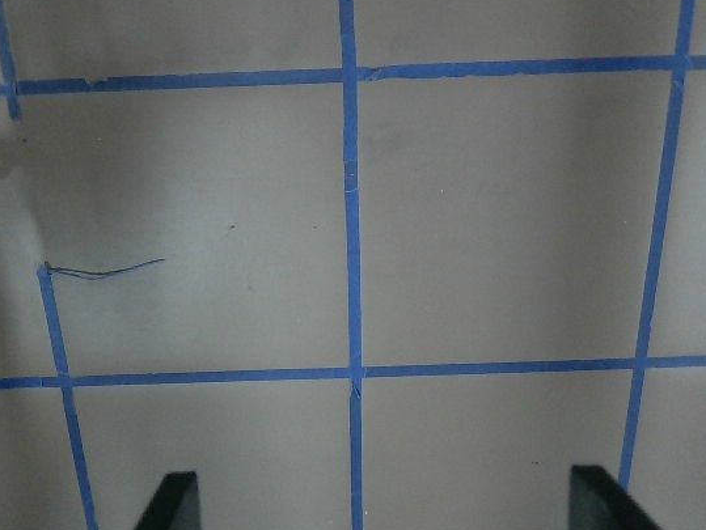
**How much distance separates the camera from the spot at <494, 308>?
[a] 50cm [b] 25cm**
[a] 50cm

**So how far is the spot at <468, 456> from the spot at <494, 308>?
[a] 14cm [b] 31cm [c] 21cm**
[a] 14cm

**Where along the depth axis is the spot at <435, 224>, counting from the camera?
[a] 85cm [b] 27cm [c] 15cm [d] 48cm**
[d] 48cm

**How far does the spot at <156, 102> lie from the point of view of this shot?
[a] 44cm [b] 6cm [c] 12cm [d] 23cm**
[a] 44cm

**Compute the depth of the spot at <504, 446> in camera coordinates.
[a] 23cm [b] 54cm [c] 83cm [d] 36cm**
[b] 54cm

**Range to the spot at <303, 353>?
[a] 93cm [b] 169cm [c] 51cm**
[c] 51cm

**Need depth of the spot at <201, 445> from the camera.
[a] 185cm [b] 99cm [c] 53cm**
[c] 53cm

